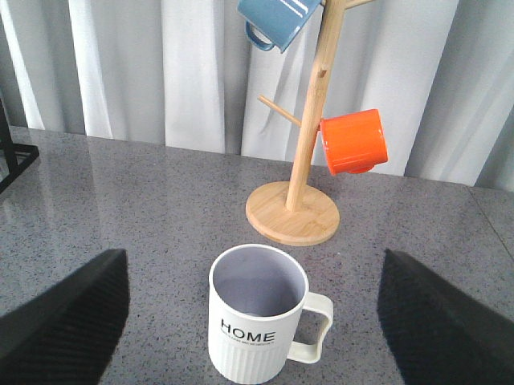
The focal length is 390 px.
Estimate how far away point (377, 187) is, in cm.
64.3
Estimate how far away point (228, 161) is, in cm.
66.3
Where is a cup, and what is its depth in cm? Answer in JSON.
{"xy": [259, 294], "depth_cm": 39.2}
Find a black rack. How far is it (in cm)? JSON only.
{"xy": [14, 151], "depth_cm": 55.8}
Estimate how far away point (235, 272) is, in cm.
37.0
